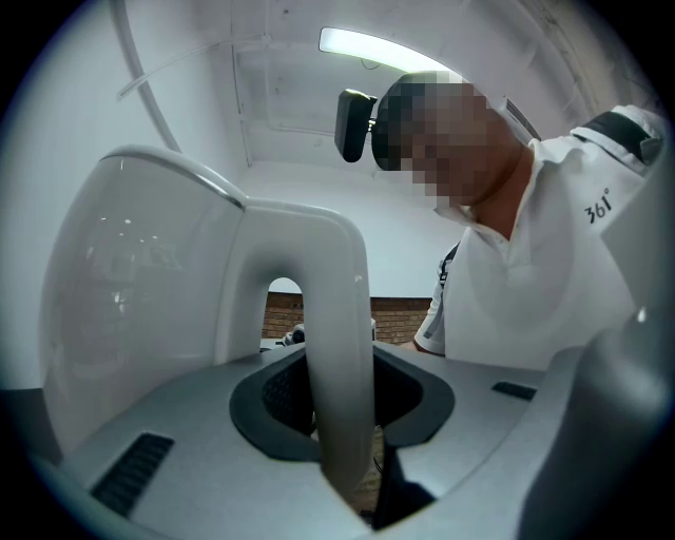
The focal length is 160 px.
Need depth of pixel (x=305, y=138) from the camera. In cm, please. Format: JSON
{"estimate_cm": 145.0}
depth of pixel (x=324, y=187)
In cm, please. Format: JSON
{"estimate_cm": 168.8}
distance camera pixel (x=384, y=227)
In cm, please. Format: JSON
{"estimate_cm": 168.9}
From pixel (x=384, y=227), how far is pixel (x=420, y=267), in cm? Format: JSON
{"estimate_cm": 59.8}
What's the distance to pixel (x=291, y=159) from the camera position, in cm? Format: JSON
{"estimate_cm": 168.1}
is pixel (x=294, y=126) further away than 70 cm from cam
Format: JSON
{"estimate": true}
